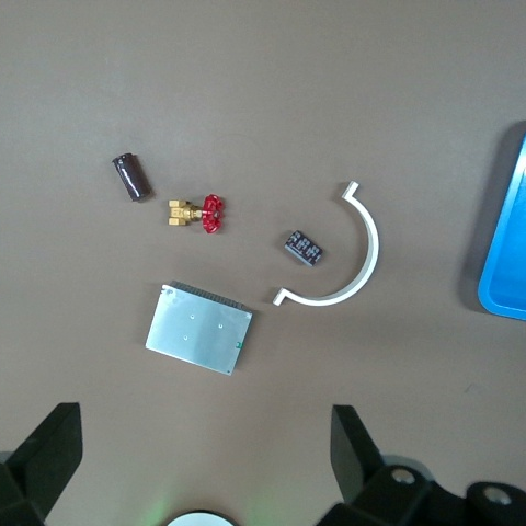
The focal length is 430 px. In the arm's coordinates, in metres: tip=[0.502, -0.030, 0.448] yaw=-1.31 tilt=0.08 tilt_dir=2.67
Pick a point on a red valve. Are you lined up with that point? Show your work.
Red valve: at (213, 207)
Going straight down, the gripper lands at: (242, 263)
Error right in the picture ≈ -0.036 m
Error up in the picture ≈ 0.081 m
Picture right, in the arm's axes = (cos(yaw), sin(yaw)) = (cos(-1.31), sin(-1.31)) = (0.258, -0.966)
Picture up, in the arm's axes = (-sin(yaw), cos(yaw)) = (0.966, 0.258)
Move = error right × picture right + error up × picture up = -0.036 × (0.258, -0.966) + 0.081 × (0.966, 0.258) = (0.069, 0.056) m
Goal = tip + move = (0.502, -0.030) + (0.069, 0.056) = (0.571, 0.026) m
Distance to move = √(0.069² + 0.056²) = 0.089 m
Lined up (within 0.02 m)? 0.089 ≥ 0.02, so no
